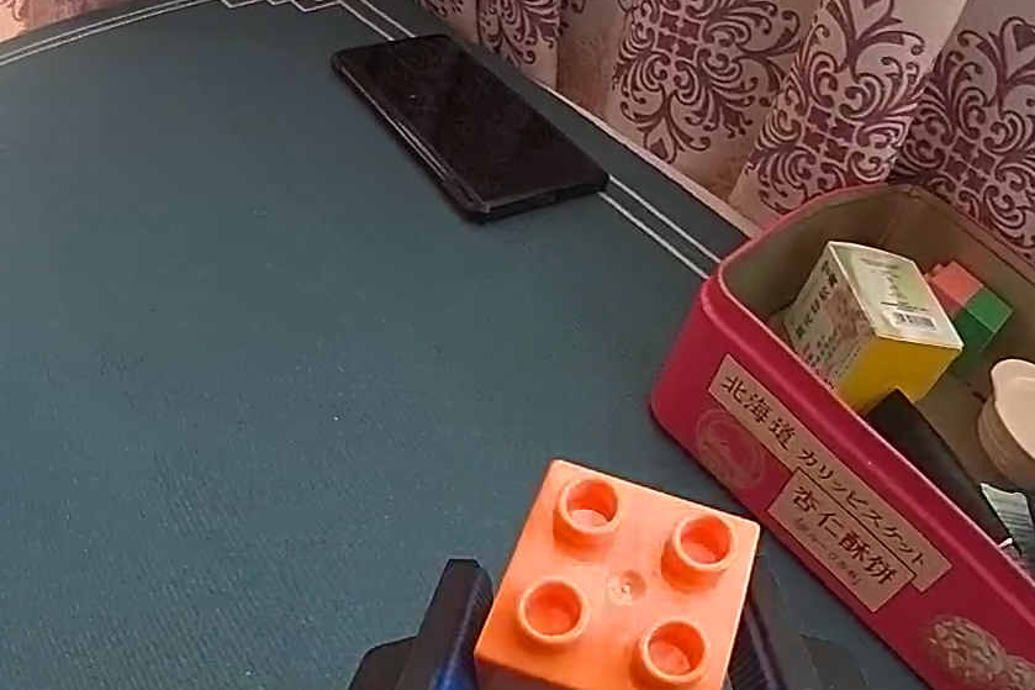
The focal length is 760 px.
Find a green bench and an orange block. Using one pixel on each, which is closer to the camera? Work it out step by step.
Green bench: at (179, 304), depth ≈ 25.1 cm
Orange block: at (618, 604), depth ≈ 9.3 cm
Compare the depths: 9.3 < 25.1
Answer: orange block
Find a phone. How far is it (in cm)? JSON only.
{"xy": [469, 122], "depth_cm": 35.5}
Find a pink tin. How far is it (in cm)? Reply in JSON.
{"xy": [857, 551], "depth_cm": 21.7}
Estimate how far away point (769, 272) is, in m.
0.285
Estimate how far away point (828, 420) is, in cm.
20.7
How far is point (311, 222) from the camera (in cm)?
29.5
